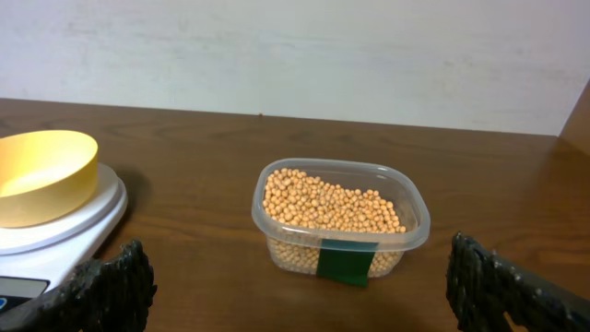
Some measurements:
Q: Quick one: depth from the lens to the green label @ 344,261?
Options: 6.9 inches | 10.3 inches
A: 10.3 inches
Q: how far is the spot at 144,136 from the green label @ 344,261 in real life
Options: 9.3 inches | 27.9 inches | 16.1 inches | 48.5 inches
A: 16.1 inches
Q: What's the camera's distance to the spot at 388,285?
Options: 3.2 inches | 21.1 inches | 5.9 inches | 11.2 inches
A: 11.2 inches
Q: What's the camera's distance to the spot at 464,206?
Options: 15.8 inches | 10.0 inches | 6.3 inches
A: 15.8 inches
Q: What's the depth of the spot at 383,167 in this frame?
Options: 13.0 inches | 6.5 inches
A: 13.0 inches
